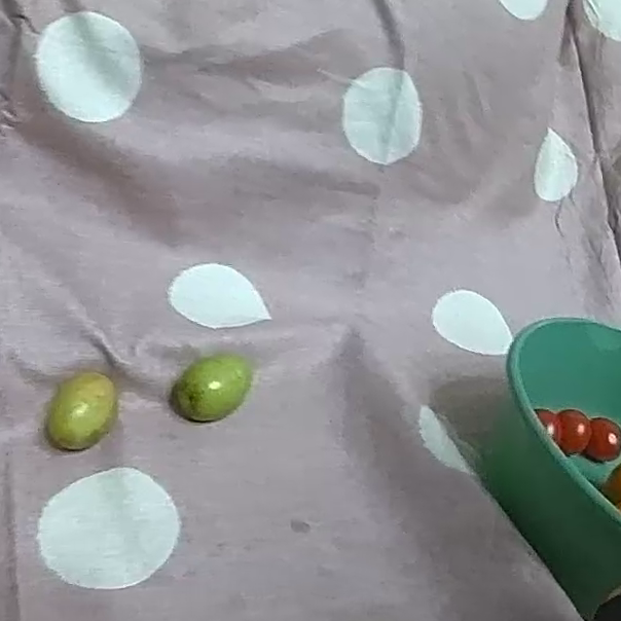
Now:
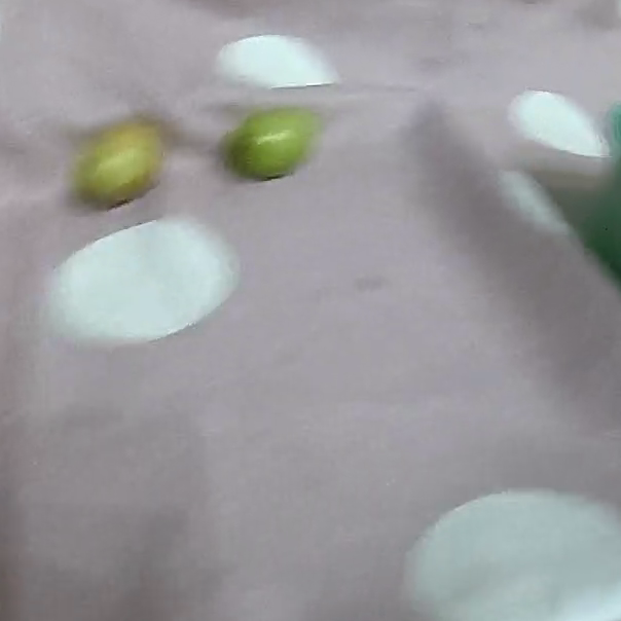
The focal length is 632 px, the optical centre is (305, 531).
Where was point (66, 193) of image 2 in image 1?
[37, 435]
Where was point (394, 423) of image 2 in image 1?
out of view
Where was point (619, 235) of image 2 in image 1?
[509, 471]
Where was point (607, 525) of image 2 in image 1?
out of view
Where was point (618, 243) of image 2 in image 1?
[508, 477]
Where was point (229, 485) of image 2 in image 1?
out of view
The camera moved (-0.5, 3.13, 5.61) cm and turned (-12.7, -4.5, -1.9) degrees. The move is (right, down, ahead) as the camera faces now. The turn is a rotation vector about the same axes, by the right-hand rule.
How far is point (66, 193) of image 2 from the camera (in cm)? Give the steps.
In image 1: (37, 435)
Lens distortion: too large to triangulate
Estimated depth ≈ 24.8 cm
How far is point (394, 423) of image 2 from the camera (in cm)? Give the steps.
In image 1: out of view, so can't triangulate
Estimated depth ≈ 20.6 cm
